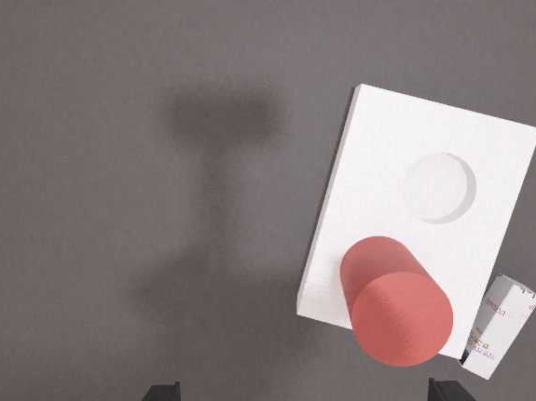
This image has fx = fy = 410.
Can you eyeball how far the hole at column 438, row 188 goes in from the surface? 1.4 cm
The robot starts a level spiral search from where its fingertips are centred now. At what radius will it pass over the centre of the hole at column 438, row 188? 9.0 cm
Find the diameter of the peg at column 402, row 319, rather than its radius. 4.8 cm
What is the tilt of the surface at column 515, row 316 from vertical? 90 deg
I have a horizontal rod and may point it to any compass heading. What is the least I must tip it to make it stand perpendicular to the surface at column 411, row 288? 90 deg
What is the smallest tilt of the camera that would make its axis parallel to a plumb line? 12 deg
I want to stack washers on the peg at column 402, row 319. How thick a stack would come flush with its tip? 6.3 cm
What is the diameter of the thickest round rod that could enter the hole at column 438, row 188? 4.5 cm
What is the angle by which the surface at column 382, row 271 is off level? 89 deg
